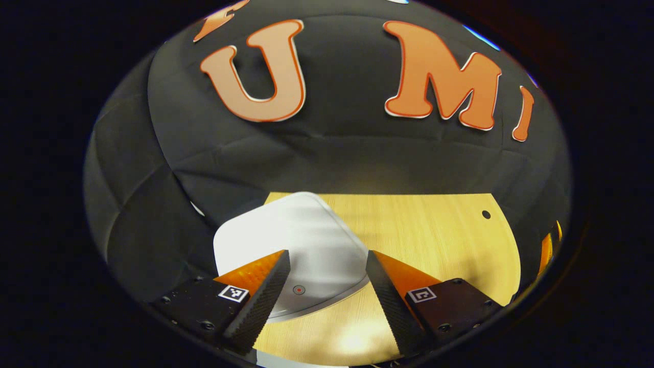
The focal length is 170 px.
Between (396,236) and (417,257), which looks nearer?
(417,257)

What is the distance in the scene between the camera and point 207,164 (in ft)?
1.589

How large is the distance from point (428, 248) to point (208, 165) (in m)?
0.863

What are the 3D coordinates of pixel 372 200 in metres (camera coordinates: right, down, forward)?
(0.187, 0.063, 0.648)

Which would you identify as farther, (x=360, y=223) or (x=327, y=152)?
(x=360, y=223)

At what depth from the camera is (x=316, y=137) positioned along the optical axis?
437 mm

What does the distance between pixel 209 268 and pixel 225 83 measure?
0.808m

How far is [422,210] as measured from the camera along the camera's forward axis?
0.576m

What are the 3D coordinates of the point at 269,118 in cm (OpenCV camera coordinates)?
(-15.7, -20.8, 38.9)

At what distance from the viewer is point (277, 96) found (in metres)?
0.327

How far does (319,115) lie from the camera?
0.374 metres

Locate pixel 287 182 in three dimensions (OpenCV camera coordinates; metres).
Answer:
(-0.158, -0.020, 0.647)

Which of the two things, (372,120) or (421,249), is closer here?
(372,120)

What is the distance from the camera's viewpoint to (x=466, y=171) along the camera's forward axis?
0.436 metres

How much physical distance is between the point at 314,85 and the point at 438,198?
2.246 feet

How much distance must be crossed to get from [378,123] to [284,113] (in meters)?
0.240

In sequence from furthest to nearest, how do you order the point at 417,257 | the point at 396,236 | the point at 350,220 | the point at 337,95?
1. the point at 350,220
2. the point at 396,236
3. the point at 417,257
4. the point at 337,95

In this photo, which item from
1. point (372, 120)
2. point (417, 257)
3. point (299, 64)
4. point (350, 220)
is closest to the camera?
point (299, 64)

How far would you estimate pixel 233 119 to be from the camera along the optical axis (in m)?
0.394

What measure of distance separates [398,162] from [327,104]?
289 mm

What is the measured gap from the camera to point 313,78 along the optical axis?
0.289 metres

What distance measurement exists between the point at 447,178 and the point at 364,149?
358 millimetres

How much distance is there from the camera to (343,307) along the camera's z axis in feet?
1.083
